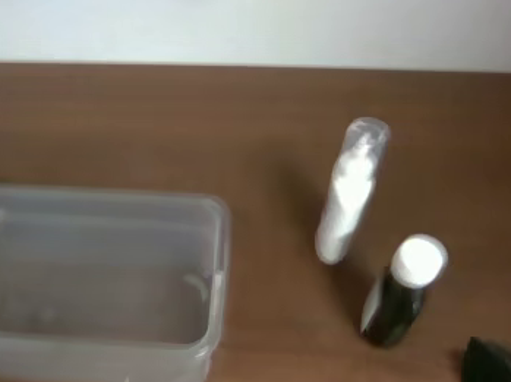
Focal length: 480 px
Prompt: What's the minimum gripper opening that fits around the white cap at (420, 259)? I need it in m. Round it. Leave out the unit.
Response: 0.03

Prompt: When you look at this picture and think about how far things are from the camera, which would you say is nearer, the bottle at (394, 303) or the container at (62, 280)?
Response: bottle

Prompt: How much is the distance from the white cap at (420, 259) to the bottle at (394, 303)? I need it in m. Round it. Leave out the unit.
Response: 0.04

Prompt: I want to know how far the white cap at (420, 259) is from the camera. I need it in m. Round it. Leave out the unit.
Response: 0.32

